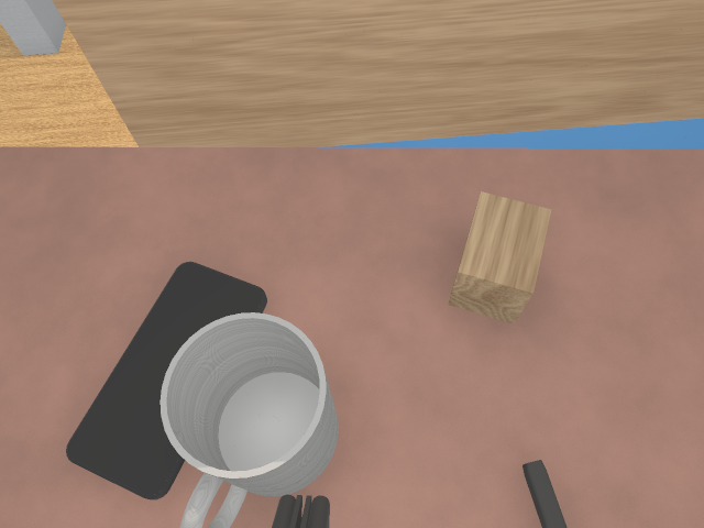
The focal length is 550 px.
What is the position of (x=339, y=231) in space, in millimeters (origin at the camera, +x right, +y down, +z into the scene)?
(-9, -24, 411)

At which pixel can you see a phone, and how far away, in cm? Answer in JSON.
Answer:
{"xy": [133, 386], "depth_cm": 35.4}

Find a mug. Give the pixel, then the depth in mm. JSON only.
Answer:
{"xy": [248, 411], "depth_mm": 348}

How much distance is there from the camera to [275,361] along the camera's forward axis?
1.110 feet

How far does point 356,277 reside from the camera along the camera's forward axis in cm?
39.3

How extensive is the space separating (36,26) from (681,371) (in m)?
1.77

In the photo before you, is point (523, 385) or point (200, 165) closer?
point (523, 385)

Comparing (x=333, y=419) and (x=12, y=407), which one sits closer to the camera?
(x=333, y=419)

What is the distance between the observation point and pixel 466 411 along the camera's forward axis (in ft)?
1.14

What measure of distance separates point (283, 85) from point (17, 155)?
0.38 m

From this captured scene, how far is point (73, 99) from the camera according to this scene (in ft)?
5.06

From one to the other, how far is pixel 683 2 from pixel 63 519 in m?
0.82

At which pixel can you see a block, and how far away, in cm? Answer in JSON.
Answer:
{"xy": [501, 257], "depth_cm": 33.9}

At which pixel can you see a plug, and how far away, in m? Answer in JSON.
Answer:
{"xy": [543, 495], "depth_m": 0.312}

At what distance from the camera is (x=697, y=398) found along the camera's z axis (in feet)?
1.14

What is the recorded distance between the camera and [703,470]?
327 millimetres

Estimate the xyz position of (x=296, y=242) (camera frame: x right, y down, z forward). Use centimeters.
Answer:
(-4.1, -1.6, 40.8)

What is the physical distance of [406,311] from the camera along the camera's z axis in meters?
0.38

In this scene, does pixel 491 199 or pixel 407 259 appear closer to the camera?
pixel 491 199

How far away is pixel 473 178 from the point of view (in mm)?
428

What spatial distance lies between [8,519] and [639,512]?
1.220 feet
